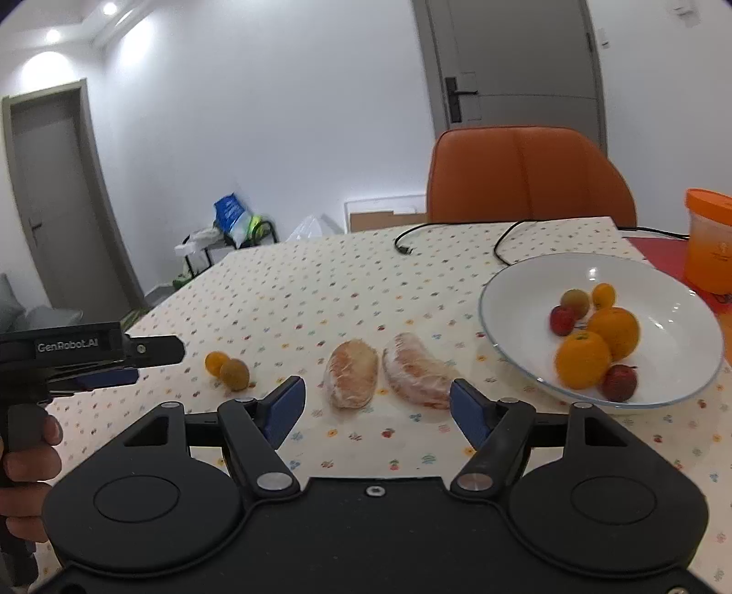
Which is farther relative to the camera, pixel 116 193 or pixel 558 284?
pixel 116 193

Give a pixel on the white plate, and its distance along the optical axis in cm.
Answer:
(664, 293), 23.2 cm

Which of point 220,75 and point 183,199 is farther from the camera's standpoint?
point 183,199

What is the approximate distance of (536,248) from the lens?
0.415m

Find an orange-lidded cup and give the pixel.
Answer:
[709,242]

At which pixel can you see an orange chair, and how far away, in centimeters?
[526, 178], 64.6 centimeters

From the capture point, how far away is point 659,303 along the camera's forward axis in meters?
0.232

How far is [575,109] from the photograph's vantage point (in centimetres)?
128.0

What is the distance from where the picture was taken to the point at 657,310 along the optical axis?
9.13 inches

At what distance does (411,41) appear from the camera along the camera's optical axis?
132.0 cm

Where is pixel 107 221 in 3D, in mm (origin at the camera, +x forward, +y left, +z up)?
(2023, 2125, 635)

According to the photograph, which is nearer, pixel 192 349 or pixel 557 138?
pixel 192 349

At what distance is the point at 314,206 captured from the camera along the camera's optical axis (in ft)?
6.210

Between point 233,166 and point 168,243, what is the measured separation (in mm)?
927

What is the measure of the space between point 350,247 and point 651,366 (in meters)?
0.440

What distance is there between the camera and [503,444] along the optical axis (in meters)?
0.069

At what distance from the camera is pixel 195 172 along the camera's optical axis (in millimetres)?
1930

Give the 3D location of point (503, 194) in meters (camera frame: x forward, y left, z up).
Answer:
(0.630, -0.257, 0.216)

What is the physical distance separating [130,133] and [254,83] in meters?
1.216

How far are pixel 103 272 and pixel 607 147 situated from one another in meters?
3.507
